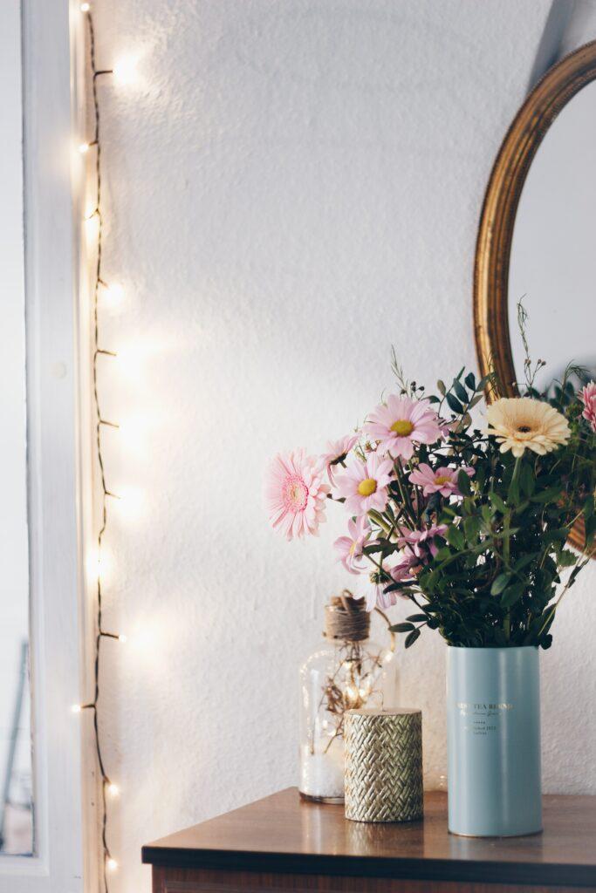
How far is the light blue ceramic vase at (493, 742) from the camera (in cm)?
176.7
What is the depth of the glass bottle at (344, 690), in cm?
198.3
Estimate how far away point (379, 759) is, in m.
1.845
